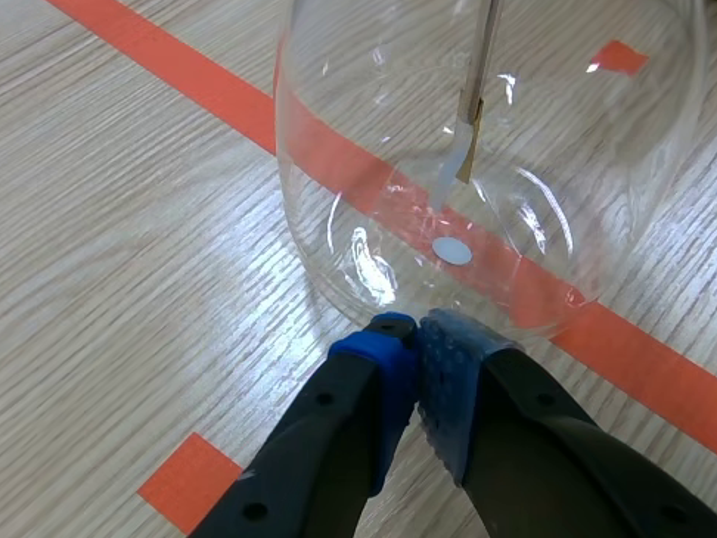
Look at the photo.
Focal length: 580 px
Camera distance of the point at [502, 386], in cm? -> It's about 9.0 cm away.
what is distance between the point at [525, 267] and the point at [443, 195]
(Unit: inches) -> Approximately 1.4 in.
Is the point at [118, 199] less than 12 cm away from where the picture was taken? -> No.
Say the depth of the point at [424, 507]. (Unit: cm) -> That's 13.4 cm.
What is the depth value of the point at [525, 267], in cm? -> Somewhere near 17.1 cm.
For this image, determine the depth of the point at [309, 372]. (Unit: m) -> About 0.155 m.
